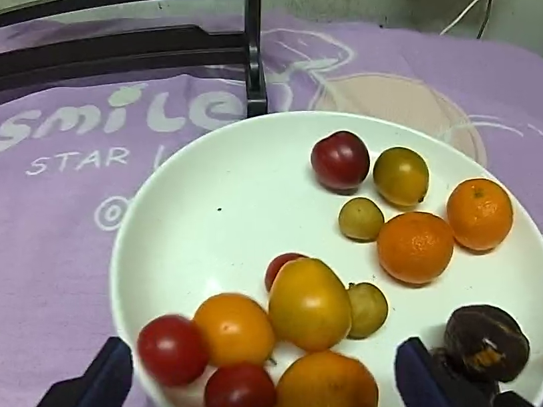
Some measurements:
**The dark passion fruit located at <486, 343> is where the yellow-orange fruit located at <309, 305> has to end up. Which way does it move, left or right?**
right

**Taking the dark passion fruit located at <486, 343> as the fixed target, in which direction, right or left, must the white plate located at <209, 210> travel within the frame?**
right

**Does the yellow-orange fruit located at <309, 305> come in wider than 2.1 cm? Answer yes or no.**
Yes

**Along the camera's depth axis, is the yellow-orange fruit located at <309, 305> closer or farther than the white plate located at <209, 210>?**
closer

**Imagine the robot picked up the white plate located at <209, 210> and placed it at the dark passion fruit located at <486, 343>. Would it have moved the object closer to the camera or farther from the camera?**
closer

